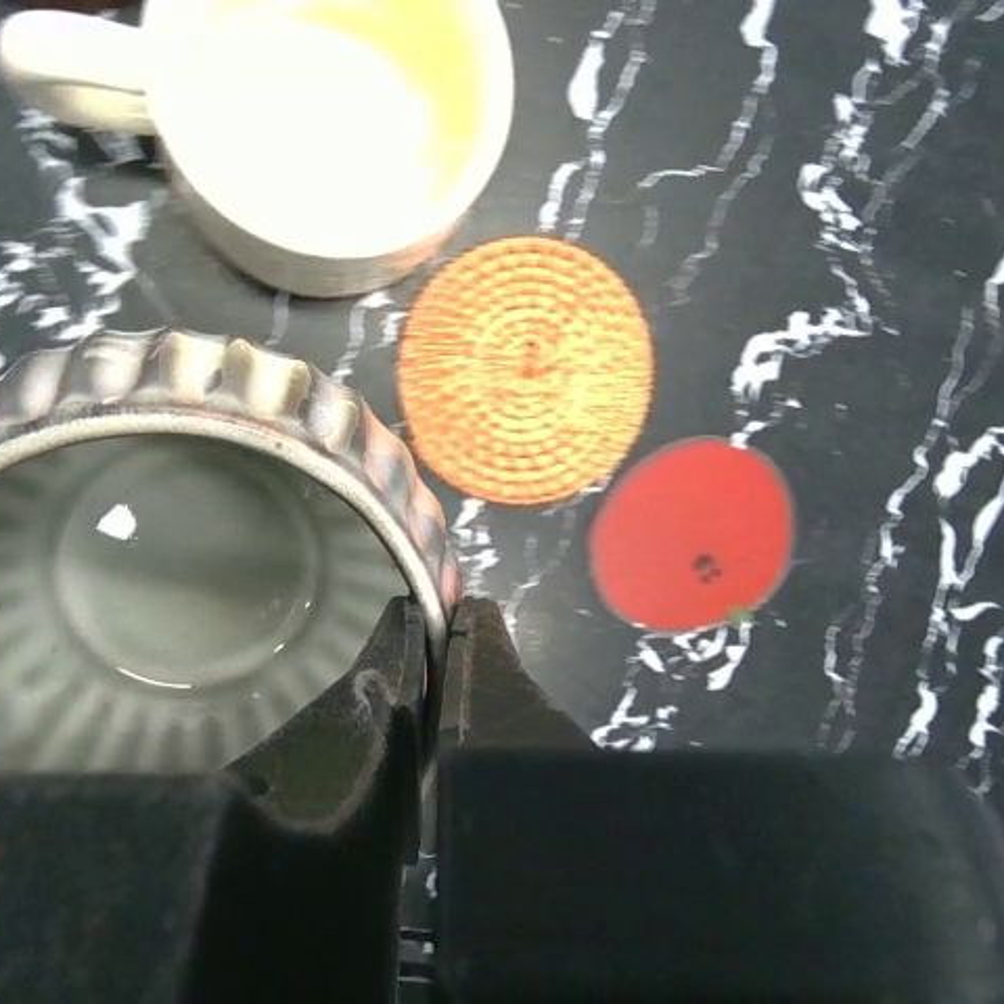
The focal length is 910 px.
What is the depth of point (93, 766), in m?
0.166
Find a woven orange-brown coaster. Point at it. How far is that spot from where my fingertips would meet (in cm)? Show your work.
Where the fingertips would meet: pixel (443, 619), depth ≈ 14.9 cm
Woven orange-brown coaster: pixel (523, 346), depth ≈ 33.5 cm
Ahead = object depth - fingertip depth = 33.5 - 14.9 = 18.6 cm
Right of the fingertips ≈ 2.0 cm
Down from the fingertips ≈ -7.9 cm
Total distance = √(ahead² + right² + down²) = √(18.6² + 2.0² + (-7.9)²) = 20.3 cm
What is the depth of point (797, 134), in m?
0.350
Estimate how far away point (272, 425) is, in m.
0.123
